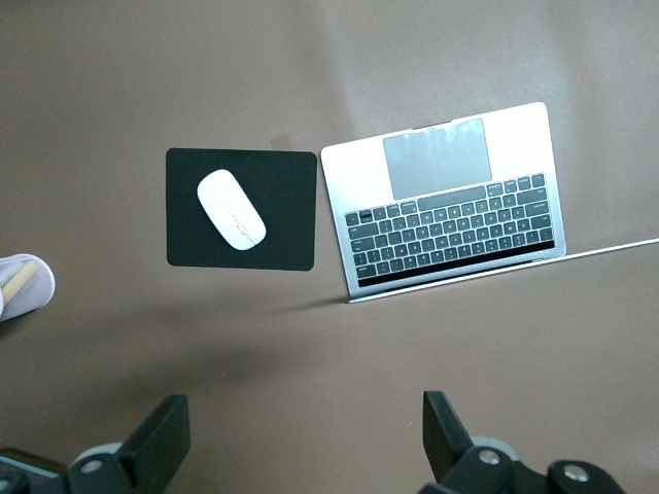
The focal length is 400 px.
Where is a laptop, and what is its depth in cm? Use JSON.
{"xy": [451, 201], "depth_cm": 53.4}
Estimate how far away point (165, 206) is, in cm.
54.8
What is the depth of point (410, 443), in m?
0.581
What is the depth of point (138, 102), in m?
0.532
